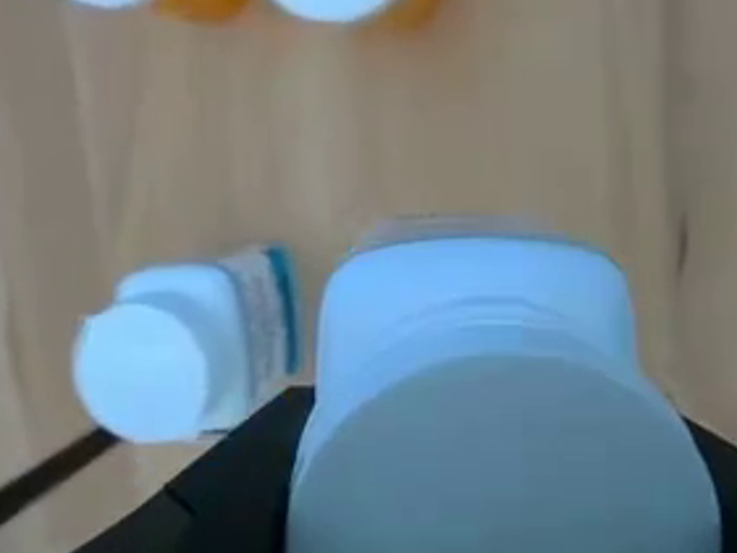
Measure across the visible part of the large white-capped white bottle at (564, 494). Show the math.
True span ≈ 3.6 cm
Edges: (289, 494), (714, 494)
Span in the image = 714 - 289 = 425 px
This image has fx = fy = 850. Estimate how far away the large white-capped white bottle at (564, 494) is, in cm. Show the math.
Distance = focal length · true span / span in the image = 850 · 3.6 / 425 = 7.2 cm
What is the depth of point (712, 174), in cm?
31.1
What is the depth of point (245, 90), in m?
0.290
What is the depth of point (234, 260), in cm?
26.1
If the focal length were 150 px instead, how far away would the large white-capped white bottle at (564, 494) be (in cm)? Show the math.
Distance = focal length · true span / span in the image = 150 · 3.6 / 425 = 1.3 cm
